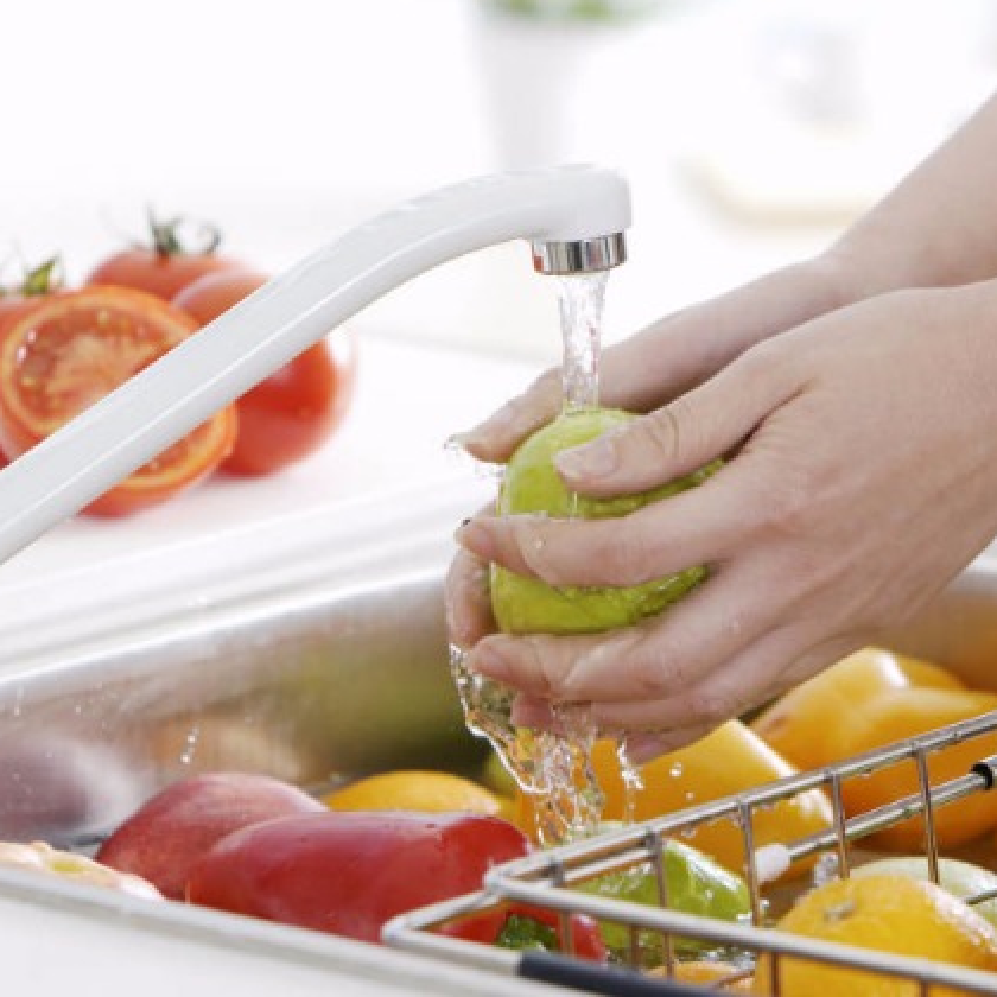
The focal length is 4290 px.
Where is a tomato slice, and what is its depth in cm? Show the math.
Pixel: (89, 371)
Edges: (10, 324), (214, 468)
Apparent span = sqrt((214 - 10)^2 + (468 - 324)^2) = 250 px
Physical span: about 8.0 cm
Depth = focal length * physical span / apparent span = 4290 * 8.0 / 250 = 137.3 cm
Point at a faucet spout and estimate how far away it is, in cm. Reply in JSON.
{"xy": [183, 402], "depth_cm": 99.1}
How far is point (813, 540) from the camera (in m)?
1.03
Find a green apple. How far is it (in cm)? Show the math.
Pixel: (561, 502)
Edges: (566, 414), (585, 632)
Apparent span = sqrt((585 - 566)^2 + (632 - 414)^2) = 219 px
Physical span: about 5.5 cm
Depth = focal length * physical span / apparent span = 4290 * 5.5 / 219 = 107.7 cm
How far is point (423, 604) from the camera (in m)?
1.29
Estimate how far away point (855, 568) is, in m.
1.04
